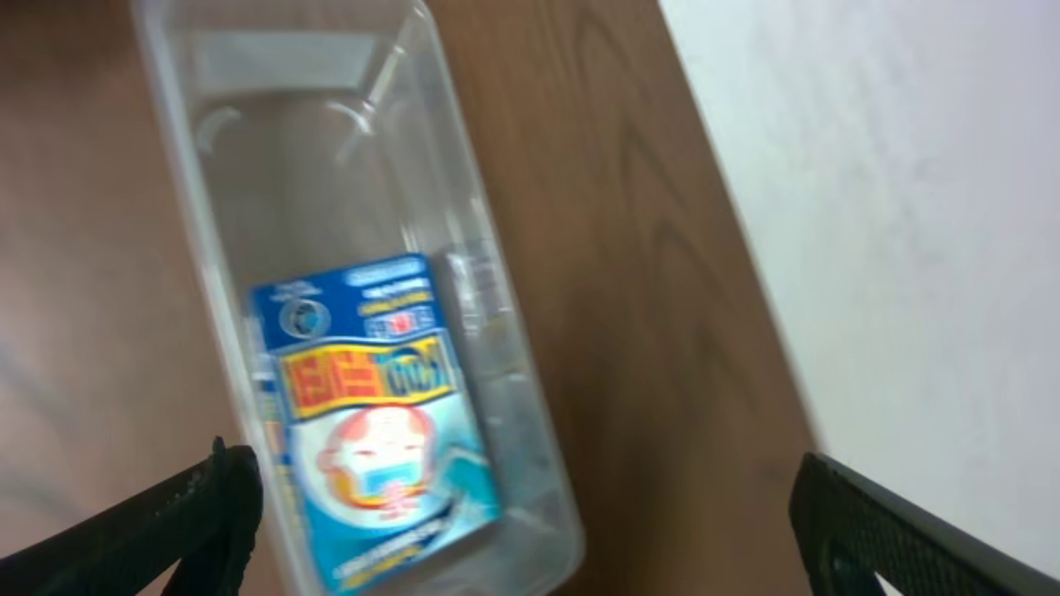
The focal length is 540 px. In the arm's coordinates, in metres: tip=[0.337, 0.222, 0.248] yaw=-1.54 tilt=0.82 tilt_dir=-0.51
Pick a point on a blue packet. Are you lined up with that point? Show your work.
Blue packet: pixel (376, 441)
Where the gripper would land, going straight down: (325, 450)
Offset right in the image ≈ 0.026 m
Offset up in the image ≈ 0.004 m
Image right, in the arm's axes = (cos(yaw), sin(yaw)) = (cos(-1.54), sin(-1.54)) = (0.031, -1.000)
Image up, in the arm's axes = (-sin(yaw), cos(yaw)) = (1.000, 0.031)
Move = offset right * image right + offset up * image up = 0.026 * (0.031, -1.000) + 0.004 * (1.000, 0.031) = (0.005, -0.026) m
New position = tip + move = (0.337, 0.222) + (0.005, -0.026) = (0.342, 0.196) m
Distance to move = sqrt(0.005^2 + (-0.026)^2) = 0.026 m
Lined up (within 0.02 m)? 0.026 >= 0.02, so no
